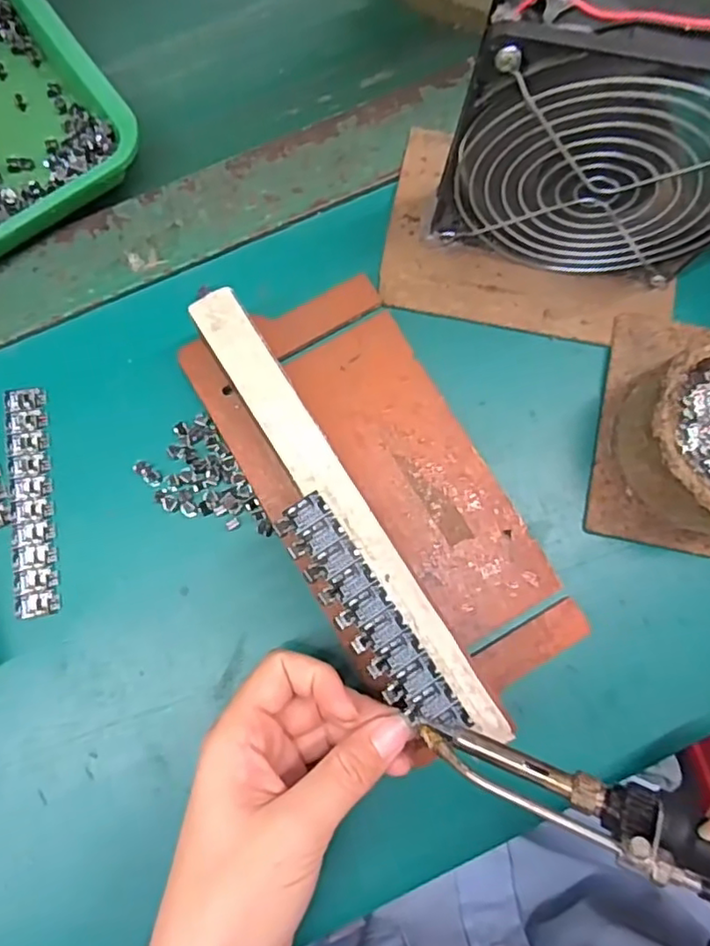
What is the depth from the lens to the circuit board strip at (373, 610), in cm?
24.6
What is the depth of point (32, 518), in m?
0.291
